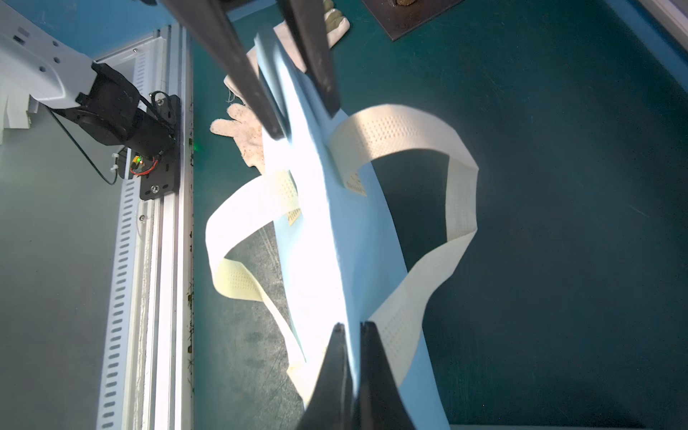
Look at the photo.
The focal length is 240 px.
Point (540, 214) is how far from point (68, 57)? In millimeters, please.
610 mm
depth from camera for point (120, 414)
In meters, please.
0.331 m
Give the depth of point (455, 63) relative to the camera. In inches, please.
15.6 in
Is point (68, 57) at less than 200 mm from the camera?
No
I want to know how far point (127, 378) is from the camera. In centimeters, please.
34.4 cm
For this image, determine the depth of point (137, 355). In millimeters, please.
351 mm
